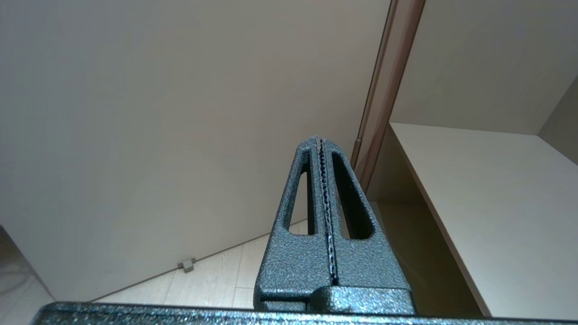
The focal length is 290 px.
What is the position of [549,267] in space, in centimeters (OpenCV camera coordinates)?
(42.9, 17.7, 47.4)

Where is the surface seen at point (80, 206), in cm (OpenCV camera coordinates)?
(-47.0, 10.6, 66.2)

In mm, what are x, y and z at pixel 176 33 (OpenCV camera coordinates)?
(-213, -243, 563)

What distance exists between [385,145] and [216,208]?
22.56 inches

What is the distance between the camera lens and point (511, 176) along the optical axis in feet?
2.257

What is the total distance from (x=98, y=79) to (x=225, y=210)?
481 millimetres

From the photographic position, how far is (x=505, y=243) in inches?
19.94

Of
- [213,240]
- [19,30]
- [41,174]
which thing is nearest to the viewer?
[19,30]

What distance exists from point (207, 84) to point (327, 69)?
315mm

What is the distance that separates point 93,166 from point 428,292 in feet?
2.946

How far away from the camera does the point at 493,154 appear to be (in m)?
0.775

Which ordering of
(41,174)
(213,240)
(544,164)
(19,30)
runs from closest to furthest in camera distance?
(19,30)
(41,174)
(544,164)
(213,240)

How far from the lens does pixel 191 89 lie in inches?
25.02

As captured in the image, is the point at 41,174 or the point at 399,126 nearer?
the point at 41,174

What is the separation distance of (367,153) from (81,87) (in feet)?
2.641

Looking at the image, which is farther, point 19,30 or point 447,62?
point 447,62

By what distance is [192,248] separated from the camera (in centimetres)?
90.9

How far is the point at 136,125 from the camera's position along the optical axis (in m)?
0.622

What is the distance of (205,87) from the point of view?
0.647m

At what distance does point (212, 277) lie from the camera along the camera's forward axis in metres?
0.910

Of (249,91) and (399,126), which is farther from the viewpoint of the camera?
(399,126)

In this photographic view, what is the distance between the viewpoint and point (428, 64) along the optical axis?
797mm

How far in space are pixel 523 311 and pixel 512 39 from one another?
66.0cm
